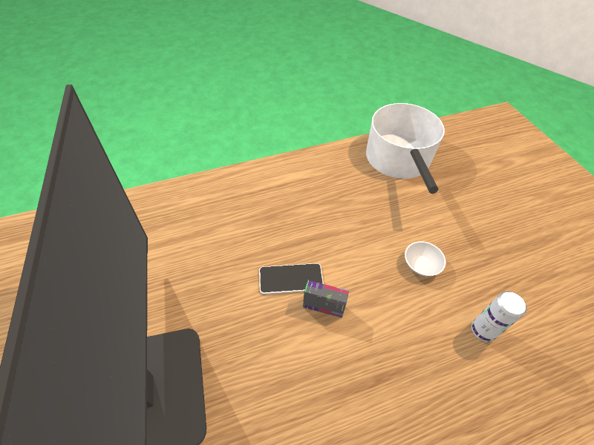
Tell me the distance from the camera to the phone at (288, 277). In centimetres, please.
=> 86.9
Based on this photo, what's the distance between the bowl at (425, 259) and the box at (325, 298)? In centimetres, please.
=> 29.7
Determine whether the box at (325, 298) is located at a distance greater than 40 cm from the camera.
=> yes
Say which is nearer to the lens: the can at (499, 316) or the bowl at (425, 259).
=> can
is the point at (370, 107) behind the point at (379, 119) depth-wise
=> yes
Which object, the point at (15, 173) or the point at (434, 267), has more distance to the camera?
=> point at (15, 173)
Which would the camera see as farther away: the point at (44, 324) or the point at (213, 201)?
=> point at (213, 201)
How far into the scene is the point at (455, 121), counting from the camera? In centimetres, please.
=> 125.5
